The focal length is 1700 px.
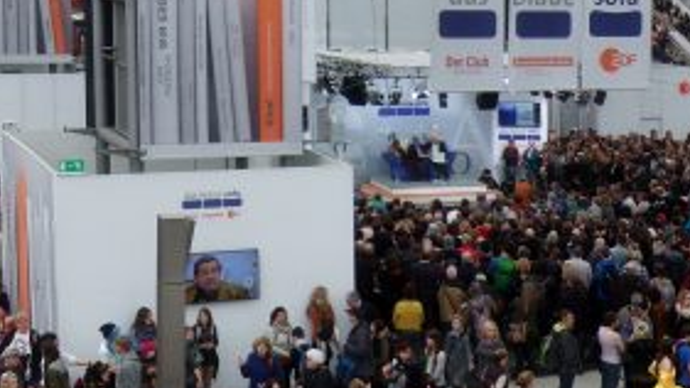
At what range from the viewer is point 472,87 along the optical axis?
21.2 metres

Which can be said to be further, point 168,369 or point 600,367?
point 600,367

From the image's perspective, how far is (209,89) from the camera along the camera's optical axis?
1759 cm

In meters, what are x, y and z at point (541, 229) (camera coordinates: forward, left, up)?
(20.95, -2.44, -0.44)

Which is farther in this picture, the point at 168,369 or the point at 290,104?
the point at 290,104

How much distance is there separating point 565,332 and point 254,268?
3395 millimetres

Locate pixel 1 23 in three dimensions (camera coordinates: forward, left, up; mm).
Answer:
(28706, 5727, 2839)

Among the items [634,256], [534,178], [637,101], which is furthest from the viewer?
[637,101]

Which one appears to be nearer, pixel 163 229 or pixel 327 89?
pixel 163 229

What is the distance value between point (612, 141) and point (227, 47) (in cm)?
1702

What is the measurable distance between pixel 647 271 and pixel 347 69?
646 inches

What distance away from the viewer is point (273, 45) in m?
17.7

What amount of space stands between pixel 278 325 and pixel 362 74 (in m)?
18.5

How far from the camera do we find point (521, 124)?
114 feet

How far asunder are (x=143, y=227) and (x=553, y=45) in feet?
22.4

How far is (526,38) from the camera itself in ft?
70.6

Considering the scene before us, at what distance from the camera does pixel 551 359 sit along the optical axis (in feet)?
54.1

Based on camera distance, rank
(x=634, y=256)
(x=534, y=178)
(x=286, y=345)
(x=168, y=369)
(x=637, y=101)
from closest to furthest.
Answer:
(x=168, y=369)
(x=286, y=345)
(x=634, y=256)
(x=534, y=178)
(x=637, y=101)

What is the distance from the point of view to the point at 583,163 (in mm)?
30766

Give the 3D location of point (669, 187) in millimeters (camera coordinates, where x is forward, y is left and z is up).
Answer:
(26395, -5075, 99)

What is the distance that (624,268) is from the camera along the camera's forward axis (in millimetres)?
18229

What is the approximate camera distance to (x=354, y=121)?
1353 inches

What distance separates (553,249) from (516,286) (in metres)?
0.89
